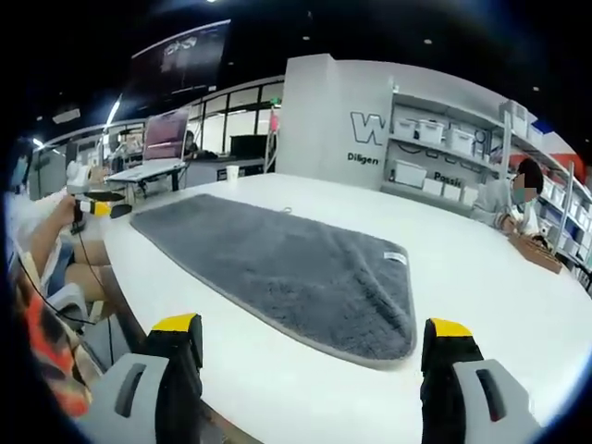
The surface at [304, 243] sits 394 millimeters from the camera.
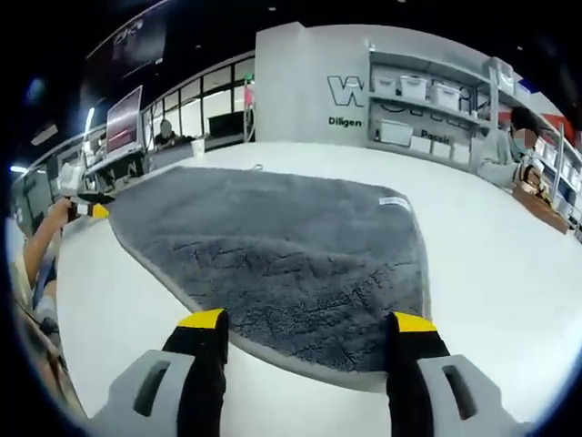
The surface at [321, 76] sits 2056 millimeters from the camera.
